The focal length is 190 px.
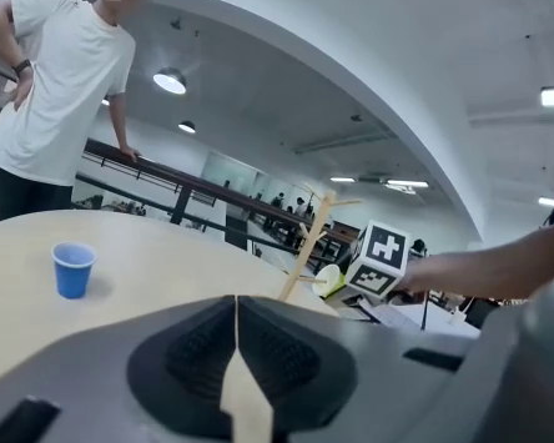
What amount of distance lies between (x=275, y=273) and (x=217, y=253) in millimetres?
250

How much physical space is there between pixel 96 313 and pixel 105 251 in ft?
0.700

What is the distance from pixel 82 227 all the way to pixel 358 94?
1925mm

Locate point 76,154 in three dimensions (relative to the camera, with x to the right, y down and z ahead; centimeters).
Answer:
(-72.8, -24.1, 42.5)

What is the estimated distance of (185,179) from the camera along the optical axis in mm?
966

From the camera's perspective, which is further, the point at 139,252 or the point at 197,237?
the point at 197,237

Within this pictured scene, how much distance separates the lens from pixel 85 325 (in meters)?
0.167

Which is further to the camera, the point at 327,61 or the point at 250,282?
the point at 327,61

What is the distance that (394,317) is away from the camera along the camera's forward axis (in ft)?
2.922

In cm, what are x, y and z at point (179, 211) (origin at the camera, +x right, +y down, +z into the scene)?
(-56.3, -5.2, 98.8)

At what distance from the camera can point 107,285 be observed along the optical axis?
262 millimetres

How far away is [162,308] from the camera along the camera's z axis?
299mm

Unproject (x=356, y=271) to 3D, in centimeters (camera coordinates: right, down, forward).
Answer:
(11.4, 7.2, 26.8)

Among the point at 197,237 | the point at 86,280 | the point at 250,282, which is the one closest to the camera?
the point at 86,280

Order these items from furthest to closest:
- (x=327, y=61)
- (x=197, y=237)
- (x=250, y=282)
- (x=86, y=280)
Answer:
1. (x=327, y=61)
2. (x=197, y=237)
3. (x=250, y=282)
4. (x=86, y=280)

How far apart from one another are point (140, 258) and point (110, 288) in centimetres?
15.3

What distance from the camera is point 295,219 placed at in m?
1.296

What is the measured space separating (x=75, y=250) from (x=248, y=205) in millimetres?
968

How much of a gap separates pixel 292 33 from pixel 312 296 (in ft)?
4.992

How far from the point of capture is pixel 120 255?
0.364m

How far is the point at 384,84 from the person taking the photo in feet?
4.303

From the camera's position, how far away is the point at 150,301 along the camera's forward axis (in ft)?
0.973

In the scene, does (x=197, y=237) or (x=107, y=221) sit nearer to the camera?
(x=107, y=221)
